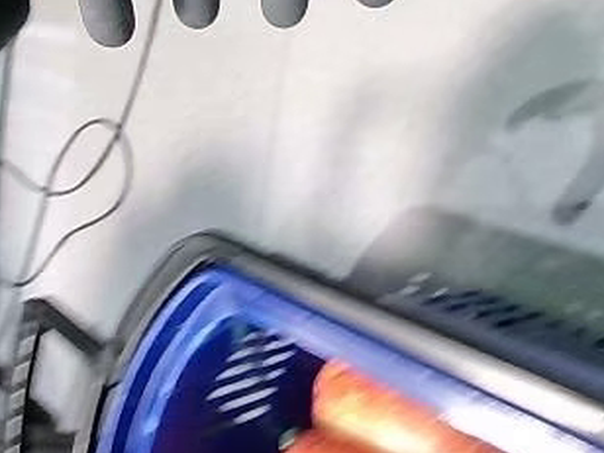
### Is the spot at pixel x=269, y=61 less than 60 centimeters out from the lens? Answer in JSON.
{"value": false}

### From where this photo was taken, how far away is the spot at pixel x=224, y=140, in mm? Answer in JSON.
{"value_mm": 741}

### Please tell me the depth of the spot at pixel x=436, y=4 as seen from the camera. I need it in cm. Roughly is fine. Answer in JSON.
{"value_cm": 61}

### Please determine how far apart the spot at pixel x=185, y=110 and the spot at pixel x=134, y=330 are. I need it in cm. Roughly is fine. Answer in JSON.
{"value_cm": 48}

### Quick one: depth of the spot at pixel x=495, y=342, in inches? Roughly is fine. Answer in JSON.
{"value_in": 11}

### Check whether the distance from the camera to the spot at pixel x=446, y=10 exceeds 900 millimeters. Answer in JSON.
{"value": false}

